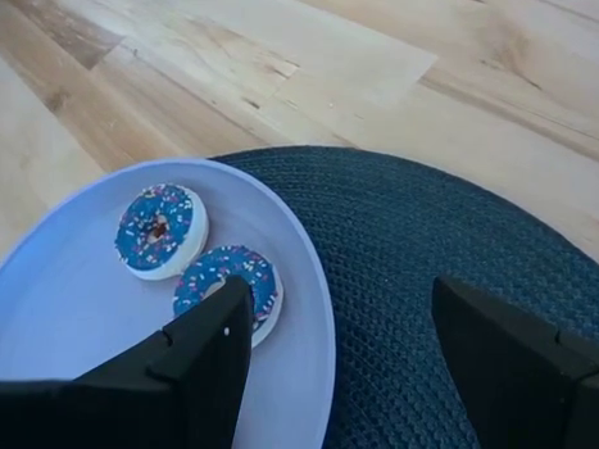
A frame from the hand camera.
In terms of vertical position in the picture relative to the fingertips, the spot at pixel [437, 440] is further down.
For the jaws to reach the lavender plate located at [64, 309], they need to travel 5.4 inches to the left, 2.6 inches down and 3.6 inches forward.
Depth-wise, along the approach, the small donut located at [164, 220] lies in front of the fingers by 3.7 inches.
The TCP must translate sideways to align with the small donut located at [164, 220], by 3.1 inches to the left.
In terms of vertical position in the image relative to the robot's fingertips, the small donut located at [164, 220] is further up.
